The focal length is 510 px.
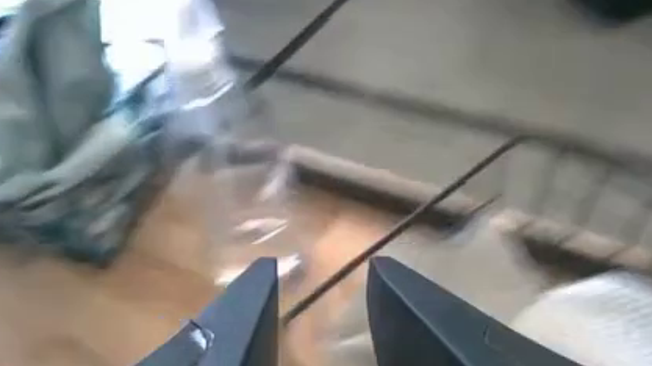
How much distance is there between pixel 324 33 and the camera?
2324 millimetres

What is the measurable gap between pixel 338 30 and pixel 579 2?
98.9 cm

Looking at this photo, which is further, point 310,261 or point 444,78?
point 444,78

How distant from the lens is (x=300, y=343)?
388 millimetres

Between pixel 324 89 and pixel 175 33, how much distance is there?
5.901 ft

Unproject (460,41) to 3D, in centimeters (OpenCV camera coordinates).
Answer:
(54.2, -57.5, 213.0)

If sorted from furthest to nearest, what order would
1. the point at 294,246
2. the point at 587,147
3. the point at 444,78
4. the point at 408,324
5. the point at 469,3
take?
the point at 469,3 > the point at 444,78 > the point at 587,147 > the point at 294,246 > the point at 408,324

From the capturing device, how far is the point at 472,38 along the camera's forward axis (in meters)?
2.133

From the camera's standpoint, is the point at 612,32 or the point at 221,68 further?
the point at 612,32

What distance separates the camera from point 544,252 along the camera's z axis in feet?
1.311

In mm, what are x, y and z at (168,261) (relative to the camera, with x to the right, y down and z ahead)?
(-146, 73, 459)

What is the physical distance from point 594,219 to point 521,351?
1.559 metres

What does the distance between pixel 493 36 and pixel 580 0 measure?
376 mm

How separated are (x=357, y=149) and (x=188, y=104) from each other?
150.0 cm

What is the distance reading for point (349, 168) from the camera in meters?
0.499

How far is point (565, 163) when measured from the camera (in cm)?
161.1

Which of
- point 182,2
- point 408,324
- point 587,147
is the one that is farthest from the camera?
point 587,147

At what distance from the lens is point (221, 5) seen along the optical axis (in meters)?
2.670

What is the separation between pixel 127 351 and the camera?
40.0cm

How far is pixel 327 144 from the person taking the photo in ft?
5.981

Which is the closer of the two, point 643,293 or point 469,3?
point 643,293

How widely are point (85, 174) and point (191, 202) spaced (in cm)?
15.3

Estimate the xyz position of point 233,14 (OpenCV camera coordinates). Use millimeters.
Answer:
(-472, -853, 2582)
